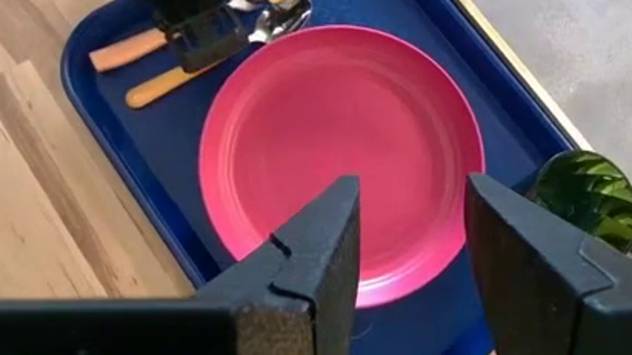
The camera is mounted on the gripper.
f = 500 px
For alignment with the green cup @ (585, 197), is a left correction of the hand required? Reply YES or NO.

NO.

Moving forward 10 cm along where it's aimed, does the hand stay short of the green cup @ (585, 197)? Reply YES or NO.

YES.

